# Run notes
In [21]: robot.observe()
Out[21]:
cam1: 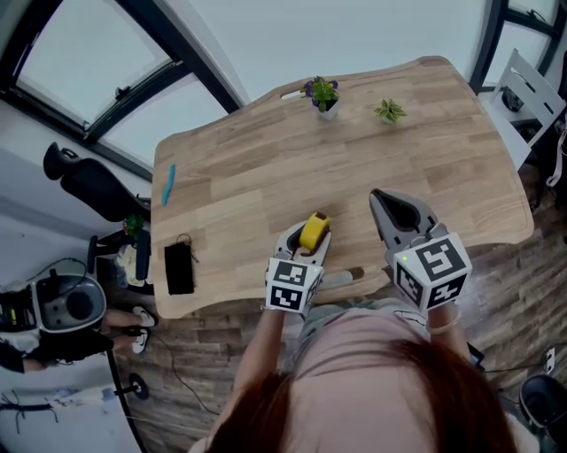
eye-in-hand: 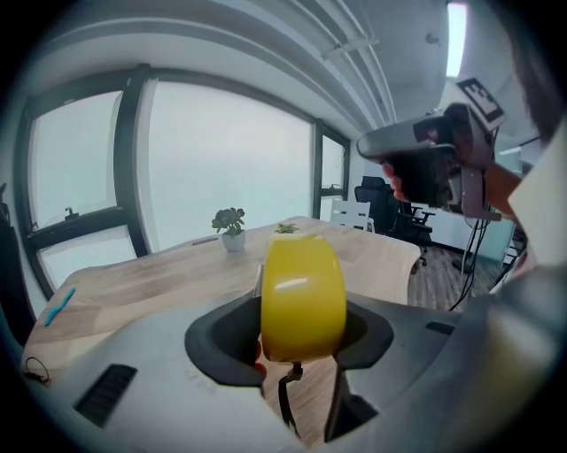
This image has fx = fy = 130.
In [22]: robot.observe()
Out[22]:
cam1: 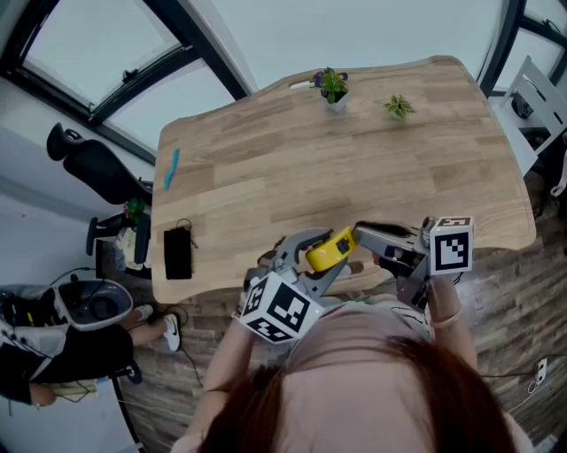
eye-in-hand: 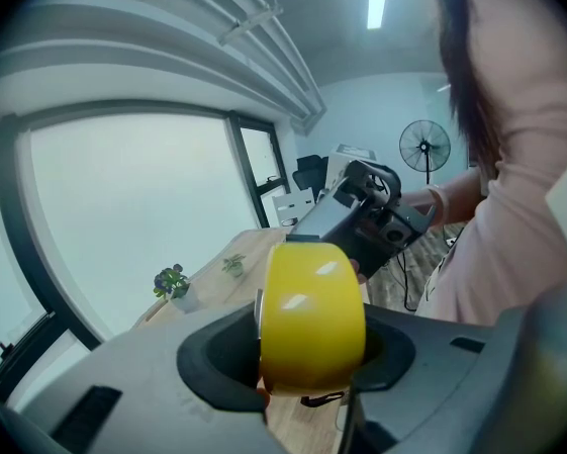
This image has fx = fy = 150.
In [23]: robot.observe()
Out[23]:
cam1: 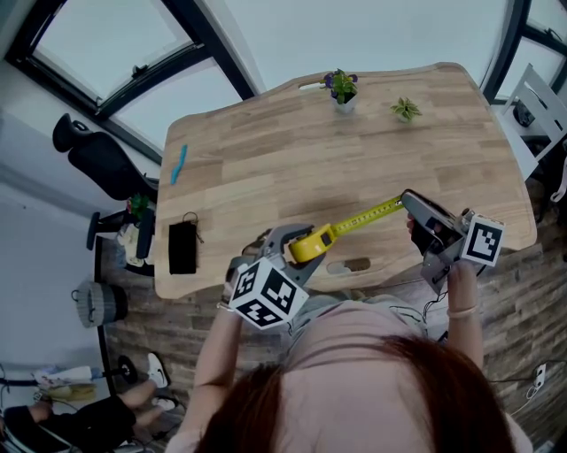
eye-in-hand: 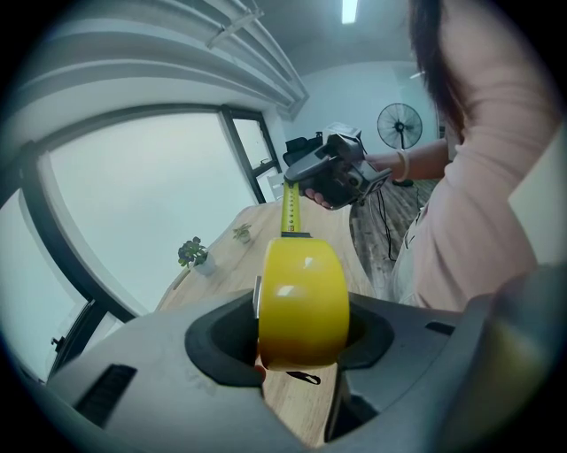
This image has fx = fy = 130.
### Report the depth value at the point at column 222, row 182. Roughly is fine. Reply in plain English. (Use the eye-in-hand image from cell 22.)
The camera sees the point at column 222, row 182 at a depth of 51in.

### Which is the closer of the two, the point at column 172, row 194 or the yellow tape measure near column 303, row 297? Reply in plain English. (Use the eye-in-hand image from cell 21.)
The point at column 172, row 194 and the yellow tape measure near column 303, row 297 differ in depth, and the closer of them is the yellow tape measure near column 303, row 297.

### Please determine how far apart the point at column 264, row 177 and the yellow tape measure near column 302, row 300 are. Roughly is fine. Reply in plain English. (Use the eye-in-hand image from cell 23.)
Going straight from the point at column 264, row 177 to the yellow tape measure near column 302, row 300 covers 78in.

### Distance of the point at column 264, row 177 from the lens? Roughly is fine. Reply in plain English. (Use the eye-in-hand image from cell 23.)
Seen from the camera, the point at column 264, row 177 lies at a depth of 73in.

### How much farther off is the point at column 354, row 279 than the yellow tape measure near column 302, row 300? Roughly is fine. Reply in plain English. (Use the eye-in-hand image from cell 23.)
Behind the yellow tape measure near column 302, row 300, at a greater camera distance, sits the point at column 354, row 279, by 9in.

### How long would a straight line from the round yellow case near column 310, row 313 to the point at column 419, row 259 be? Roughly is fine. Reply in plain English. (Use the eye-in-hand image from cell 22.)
The distance separating the round yellow case near column 310, row 313 and the point at column 419, row 259 is roughly 68in.

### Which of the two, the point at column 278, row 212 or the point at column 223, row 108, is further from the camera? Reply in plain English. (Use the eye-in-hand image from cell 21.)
Of the point at column 278, row 212 and the point at column 223, row 108, the one farther from the camera is the point at column 278, row 212.

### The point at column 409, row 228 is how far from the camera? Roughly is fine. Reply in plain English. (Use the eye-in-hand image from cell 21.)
In camera coordinates, the point at column 409, row 228 has a depth of 51in.

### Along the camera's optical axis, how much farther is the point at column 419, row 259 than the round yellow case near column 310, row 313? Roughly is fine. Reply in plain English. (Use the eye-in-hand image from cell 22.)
The additional distance from the camera to the point at column 419, row 259, beyond the round yellow case near column 310, row 313, is 43in.

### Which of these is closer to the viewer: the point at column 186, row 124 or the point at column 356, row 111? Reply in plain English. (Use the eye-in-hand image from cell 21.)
Comparing how far the point at column 186, row 124 and the point at column 356, row 111 are from the camera, the nearer is the point at column 186, row 124.

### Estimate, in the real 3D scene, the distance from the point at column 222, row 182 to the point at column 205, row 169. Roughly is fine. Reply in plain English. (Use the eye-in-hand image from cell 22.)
The point at column 222, row 182 and the point at column 205, row 169 sit about 8in from each other.

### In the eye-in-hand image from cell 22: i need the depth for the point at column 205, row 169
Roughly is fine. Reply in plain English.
The estimated depth of the point at column 205, row 169 from the camera is 45in.

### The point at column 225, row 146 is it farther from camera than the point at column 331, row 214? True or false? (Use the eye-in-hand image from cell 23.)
true

